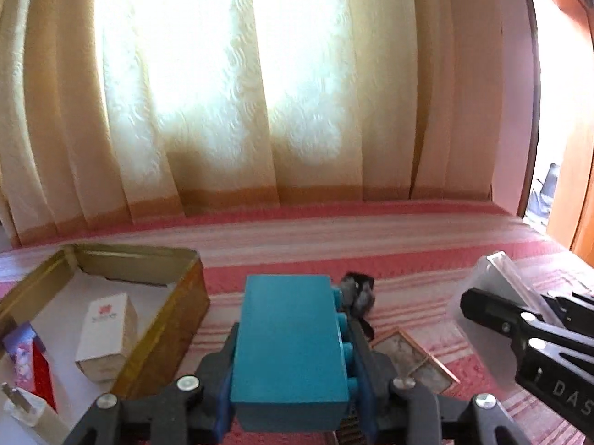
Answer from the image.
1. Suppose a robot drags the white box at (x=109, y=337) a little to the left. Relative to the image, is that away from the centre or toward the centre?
Away from the centre.
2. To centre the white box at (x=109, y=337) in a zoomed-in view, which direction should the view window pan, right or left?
Left.
